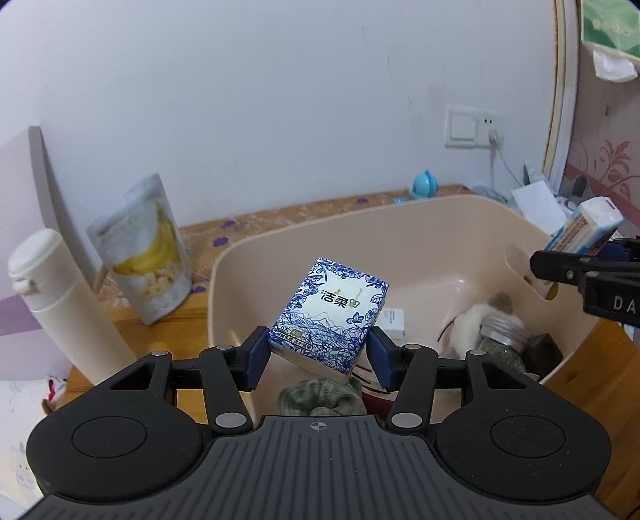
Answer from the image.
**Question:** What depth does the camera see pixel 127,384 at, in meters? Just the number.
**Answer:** 0.074

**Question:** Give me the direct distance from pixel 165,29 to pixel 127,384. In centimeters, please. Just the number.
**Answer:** 50.2

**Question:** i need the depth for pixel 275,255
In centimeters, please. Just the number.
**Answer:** 26.3

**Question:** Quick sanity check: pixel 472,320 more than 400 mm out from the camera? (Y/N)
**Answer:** N

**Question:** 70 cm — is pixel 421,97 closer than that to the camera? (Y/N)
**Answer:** Y

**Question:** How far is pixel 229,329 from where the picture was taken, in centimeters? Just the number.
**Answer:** 21.1

